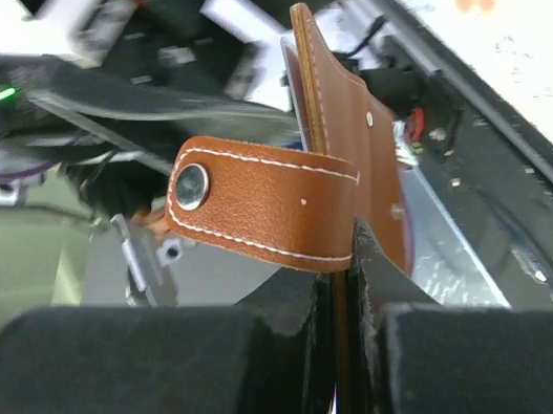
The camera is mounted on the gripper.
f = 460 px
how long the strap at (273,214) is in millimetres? 39
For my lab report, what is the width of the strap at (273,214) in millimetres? 21
